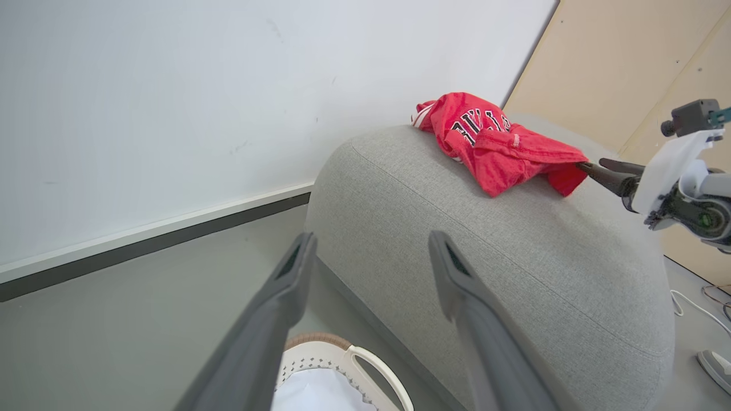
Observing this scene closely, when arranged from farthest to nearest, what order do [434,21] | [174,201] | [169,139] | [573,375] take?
[434,21] > [174,201] > [169,139] > [573,375]

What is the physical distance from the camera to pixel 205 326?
0.497 meters

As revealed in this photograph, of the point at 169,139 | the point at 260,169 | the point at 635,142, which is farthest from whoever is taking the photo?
the point at 635,142

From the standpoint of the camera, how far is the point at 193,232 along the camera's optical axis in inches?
24.48

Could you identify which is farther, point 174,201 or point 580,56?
point 580,56

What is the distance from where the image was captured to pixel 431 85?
3.175 feet

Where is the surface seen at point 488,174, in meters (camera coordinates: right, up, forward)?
(0.171, 0.060, 0.390)

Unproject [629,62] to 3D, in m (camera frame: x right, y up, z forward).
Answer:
(1.250, 0.741, 1.257)

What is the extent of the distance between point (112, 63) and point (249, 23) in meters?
0.216

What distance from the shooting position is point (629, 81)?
4.201 feet

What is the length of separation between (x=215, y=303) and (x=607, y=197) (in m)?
0.752

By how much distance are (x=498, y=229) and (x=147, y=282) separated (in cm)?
63.2

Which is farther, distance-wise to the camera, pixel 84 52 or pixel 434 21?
pixel 434 21

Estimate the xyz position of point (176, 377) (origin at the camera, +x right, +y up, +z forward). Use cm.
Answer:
(-30.0, -25.2, 42.2)

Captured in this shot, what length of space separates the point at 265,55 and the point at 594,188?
65.4cm

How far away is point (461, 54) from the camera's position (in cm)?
98.8

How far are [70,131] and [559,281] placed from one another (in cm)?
68.4

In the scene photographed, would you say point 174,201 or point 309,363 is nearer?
point 309,363

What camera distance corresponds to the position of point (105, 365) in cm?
40.5

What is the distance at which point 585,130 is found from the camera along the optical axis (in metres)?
1.457

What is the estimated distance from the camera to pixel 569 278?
1.063 feet

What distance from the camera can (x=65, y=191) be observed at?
40.9cm

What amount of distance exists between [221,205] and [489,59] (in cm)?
120.7
